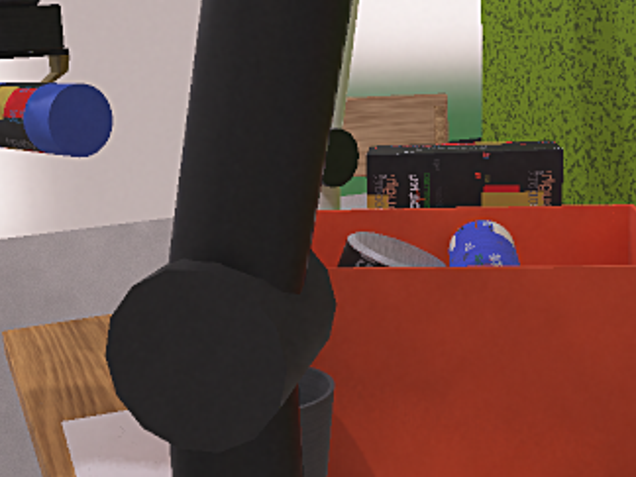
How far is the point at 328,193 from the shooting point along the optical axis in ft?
3.455

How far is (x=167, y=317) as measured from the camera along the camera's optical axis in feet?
1.302

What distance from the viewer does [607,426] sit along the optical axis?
0.625 meters

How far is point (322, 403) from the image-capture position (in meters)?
0.574

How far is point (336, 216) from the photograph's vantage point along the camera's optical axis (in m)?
0.815

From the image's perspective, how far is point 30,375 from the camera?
3.048ft

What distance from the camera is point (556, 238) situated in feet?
2.612

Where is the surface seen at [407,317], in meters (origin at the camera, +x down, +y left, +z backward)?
(0.052, -0.059, -0.624)

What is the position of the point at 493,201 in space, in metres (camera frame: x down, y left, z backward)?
(-0.034, -0.156, -0.835)

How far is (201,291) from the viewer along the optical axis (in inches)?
15.36

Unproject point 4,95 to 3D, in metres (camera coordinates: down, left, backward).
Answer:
(-0.123, 0.269, -0.783)

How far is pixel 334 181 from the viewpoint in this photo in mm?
1042
